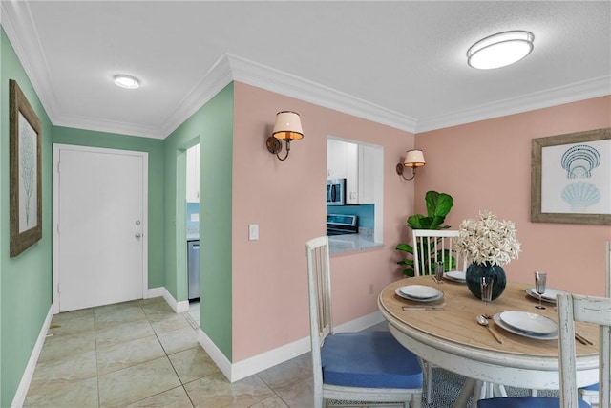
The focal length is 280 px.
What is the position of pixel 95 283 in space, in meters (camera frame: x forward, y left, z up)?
(3.54, 2.61, -0.99)

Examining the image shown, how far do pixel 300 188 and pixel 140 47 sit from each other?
1504 mm

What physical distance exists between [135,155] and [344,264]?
120 inches

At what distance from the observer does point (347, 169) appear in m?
3.68

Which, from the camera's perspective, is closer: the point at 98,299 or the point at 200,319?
the point at 200,319

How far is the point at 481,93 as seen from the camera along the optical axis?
2.65 metres

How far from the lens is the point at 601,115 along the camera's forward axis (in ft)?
7.76

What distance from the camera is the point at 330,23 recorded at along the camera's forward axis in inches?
64.3

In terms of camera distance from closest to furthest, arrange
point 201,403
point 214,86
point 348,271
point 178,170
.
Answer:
point 201,403, point 214,86, point 348,271, point 178,170

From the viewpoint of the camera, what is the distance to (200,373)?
2.18 metres

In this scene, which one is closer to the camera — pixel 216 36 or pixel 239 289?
pixel 216 36

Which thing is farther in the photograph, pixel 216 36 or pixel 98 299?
pixel 98 299

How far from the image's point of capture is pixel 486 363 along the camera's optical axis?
3.43ft

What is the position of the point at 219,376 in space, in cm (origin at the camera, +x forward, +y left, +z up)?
(214, 65, -130)

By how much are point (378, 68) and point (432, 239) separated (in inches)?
77.0

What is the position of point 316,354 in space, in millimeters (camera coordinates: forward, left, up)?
(1369, -53, -728)

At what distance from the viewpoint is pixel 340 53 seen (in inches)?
77.0

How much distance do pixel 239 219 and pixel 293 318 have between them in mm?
1007

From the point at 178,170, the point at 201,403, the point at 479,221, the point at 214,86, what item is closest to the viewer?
the point at 479,221

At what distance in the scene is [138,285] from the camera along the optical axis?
381 centimetres

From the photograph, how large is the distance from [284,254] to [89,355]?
187 centimetres

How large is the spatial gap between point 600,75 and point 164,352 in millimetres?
4253

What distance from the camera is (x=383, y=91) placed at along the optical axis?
8.61ft
